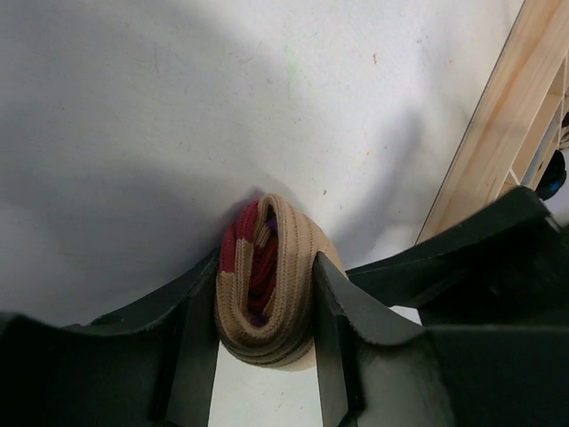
camera range to the spot at (155,100) - 4 inches
z offset the spot at (311,113) from the spot at (266,68) - 1 inch
lens-to-spot at (389,229) distance - 12 inches
depth of the spot at (28,121) - 3 inches
the spot at (242,264) depth (from camera) - 5 inches
distance from the spot at (28,121) to the spot at (389,229) - 10 inches
